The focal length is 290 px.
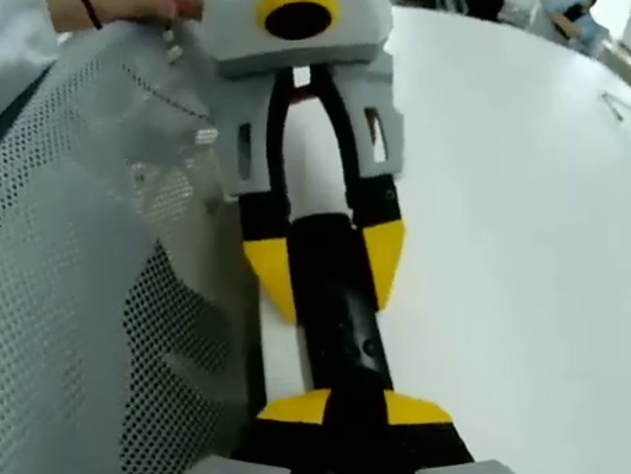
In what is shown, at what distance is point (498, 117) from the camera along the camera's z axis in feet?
0.853

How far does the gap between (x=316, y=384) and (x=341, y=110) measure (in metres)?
0.134

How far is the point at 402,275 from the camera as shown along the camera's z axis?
0.168m

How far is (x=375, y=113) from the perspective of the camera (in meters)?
0.130

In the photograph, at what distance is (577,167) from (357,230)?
275mm

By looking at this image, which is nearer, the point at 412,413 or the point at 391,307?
the point at 412,413

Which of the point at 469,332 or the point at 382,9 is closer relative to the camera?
the point at 382,9

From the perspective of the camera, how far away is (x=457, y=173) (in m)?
0.213

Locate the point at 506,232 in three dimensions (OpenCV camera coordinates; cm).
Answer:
(13.5, -0.4, 17.8)

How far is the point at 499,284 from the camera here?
0.518ft

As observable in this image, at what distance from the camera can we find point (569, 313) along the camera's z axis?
13.9 cm

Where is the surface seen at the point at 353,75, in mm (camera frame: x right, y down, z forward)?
(16, -76, 124)

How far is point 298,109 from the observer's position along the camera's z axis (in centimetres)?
27.4

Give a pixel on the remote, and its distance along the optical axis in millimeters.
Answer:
[342,321], 138 millimeters

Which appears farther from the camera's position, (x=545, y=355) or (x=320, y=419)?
(x=545, y=355)

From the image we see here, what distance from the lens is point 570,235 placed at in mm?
172

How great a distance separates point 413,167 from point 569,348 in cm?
17.7

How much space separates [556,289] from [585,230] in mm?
82
